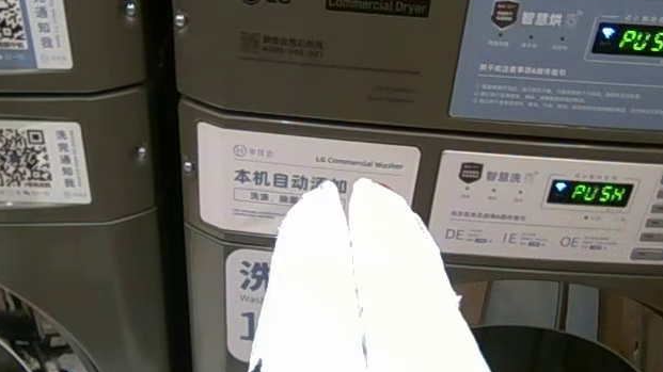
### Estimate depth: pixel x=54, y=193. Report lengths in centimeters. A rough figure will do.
Looks like 65 cm.

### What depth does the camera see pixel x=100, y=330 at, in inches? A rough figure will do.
Its depth is about 29 in.

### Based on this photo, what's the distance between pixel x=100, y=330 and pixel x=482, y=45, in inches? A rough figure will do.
Somewhere around 20 in.

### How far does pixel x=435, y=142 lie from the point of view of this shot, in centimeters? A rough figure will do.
About 59 cm.

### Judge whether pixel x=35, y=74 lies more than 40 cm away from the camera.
Yes

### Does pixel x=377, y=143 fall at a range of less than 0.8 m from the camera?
Yes

